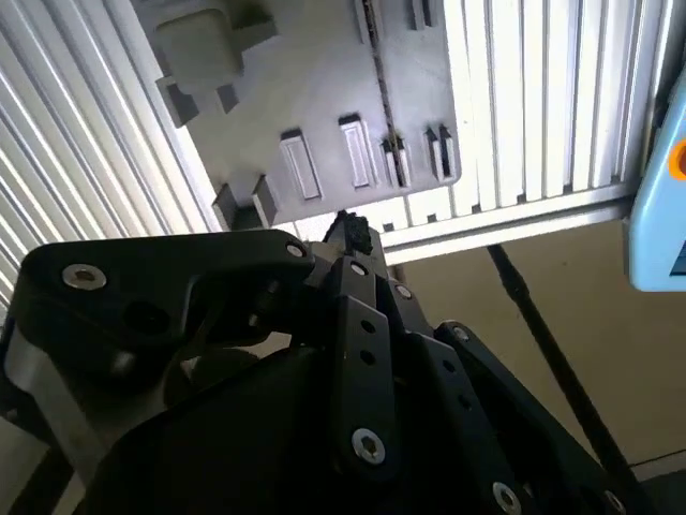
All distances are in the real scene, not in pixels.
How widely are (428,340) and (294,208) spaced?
284 mm

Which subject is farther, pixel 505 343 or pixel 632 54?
pixel 505 343

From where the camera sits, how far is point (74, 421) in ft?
0.20

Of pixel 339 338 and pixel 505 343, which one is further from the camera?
pixel 505 343

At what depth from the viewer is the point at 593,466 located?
84 millimetres

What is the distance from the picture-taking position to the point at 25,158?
13.76 inches

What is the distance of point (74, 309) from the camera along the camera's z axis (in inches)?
2.50

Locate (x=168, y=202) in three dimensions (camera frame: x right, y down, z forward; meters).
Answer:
(-0.153, -0.048, 0.374)

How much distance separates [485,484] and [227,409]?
4.1 centimetres

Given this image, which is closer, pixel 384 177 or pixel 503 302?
pixel 384 177

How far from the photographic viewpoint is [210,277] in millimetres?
87

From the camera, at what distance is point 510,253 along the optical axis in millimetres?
1269

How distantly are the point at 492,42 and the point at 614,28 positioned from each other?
0.283ft

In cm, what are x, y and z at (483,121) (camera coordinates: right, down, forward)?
(11.3, -10.7, 33.6)

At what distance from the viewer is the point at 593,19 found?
0.977 ft

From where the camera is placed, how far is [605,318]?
1.41m

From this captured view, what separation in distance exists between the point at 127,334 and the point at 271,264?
39mm

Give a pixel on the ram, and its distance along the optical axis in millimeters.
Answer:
[381,75], 311 millimeters
